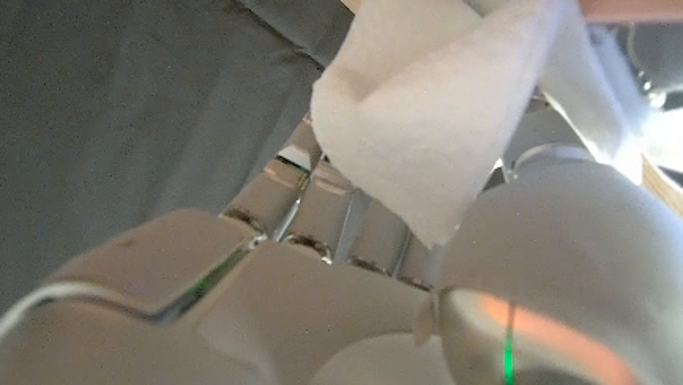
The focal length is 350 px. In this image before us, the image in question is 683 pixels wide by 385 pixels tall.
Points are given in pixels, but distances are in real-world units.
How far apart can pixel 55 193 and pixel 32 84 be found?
0.406 ft

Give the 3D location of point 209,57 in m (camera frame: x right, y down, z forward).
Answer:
(-0.157, -0.153, 0.450)

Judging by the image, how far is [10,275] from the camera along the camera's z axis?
53.3 centimetres

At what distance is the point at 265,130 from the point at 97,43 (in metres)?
0.201

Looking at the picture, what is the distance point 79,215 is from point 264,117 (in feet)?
0.870

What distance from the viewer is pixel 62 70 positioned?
1.478ft

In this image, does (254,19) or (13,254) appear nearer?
(254,19)

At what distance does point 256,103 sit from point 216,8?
108 mm

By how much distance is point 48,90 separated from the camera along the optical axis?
458mm

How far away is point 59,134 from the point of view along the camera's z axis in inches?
18.69

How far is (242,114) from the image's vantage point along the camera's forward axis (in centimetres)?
47.3

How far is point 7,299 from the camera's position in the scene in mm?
544

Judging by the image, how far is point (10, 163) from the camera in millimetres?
484

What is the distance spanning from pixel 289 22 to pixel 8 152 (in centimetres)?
36.4

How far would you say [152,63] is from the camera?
451 millimetres

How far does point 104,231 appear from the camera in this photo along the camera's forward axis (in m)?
0.517

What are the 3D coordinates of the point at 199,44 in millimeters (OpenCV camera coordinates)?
(-166, -164, 445)

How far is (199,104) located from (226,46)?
0.249 ft

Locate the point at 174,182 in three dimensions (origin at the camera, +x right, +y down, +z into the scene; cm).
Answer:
(-21.5, -1.3, 49.9)
